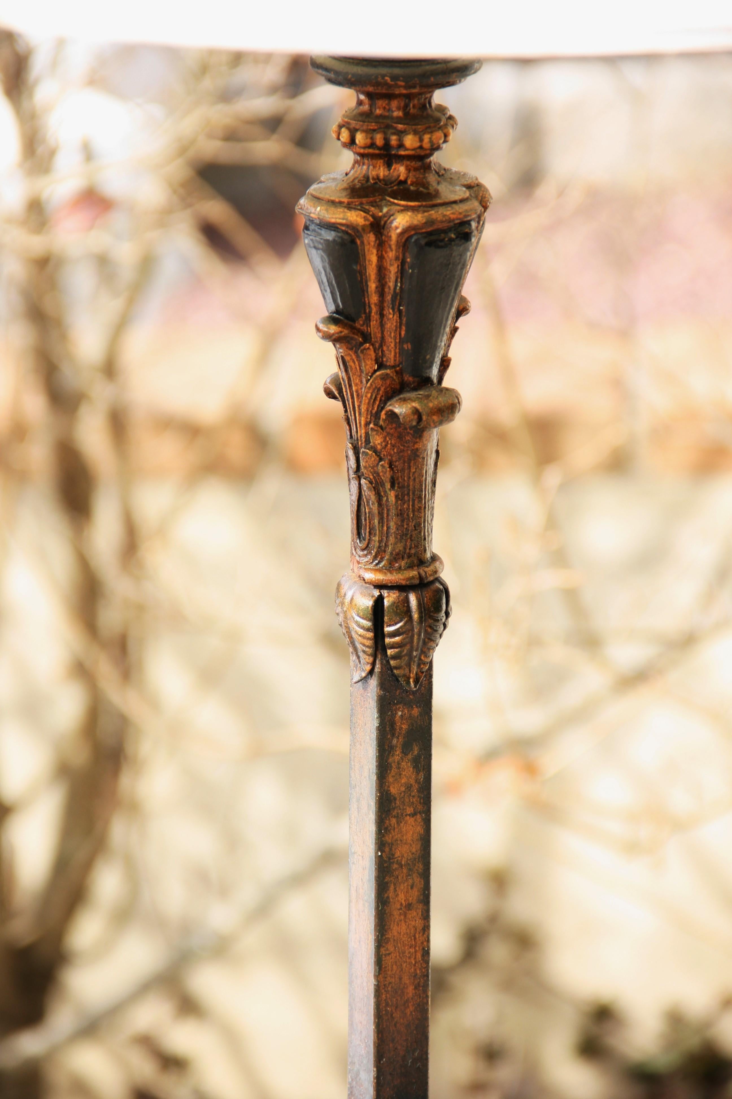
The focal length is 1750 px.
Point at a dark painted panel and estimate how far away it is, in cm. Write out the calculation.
Location: (433, 294)
Opposite edges: (414, 376), (448, 229)
Apparent span = sqrt((448 - 414)^2 + (376 - 229)^2) = 151 px
Real span ≈ 5.6 cm
Depth = focal length * real span / apparent span = 1750 * 5.6 / 151 = 64.9 cm
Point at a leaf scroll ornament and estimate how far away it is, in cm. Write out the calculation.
Location: (400, 625)
Opposite edges: (338, 617), (441, 634)
Apparent span = sqrt((441 - 338)^2 + (634 - 617)^2) = 104 px
Real span ≈ 4.1 cm
Depth = focal length * real span / apparent span = 1750 * 4.1 / 104 = 69.0 cm
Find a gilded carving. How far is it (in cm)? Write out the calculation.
Location: (391, 344)
Opposite edges: (395, 674), (404, 63)
Apparent span = sqrt((404 - 395)^2 + (674 - 63)^2) = 611 px
Real span ≈ 22.8 cm
Depth = focal length * real span / apparent span = 1750 * 22.8 / 611 = 65.3 cm
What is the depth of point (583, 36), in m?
0.561
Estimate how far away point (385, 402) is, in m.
0.664
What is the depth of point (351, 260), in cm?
63.9
